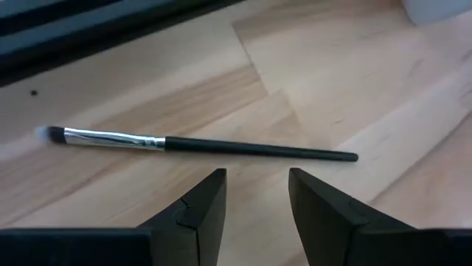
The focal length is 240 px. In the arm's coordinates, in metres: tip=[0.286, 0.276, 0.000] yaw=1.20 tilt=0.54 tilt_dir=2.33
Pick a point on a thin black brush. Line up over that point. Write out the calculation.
Thin black brush: at (206, 145)
Going straight down, the gripper lands at: (252, 176)
Offset right in the picture ≈ -0.024 m
Offset up in the picture ≈ 0.015 m
Picture right, in the arm's axes = (cos(yaw), sin(yaw)) = (cos(1.20), sin(1.20)) = (0.362, 0.932)
Picture up, in the arm's axes = (-sin(yaw), cos(yaw)) = (-0.932, 0.362)
Move = offset right · picture right + offset up · picture up = -0.024 · (0.362, 0.932) + 0.015 · (-0.932, 0.362) = (-0.023, -0.017) m
Goal = tip + move = (0.286, 0.276) + (-0.023, -0.017) = (0.263, 0.259) m
Distance to move = √((-0.023)² + (-0.017)²) = 0.029 m
Lined up to begin with (within 0.02 m)? 0.029 ≥ 0.02, so no
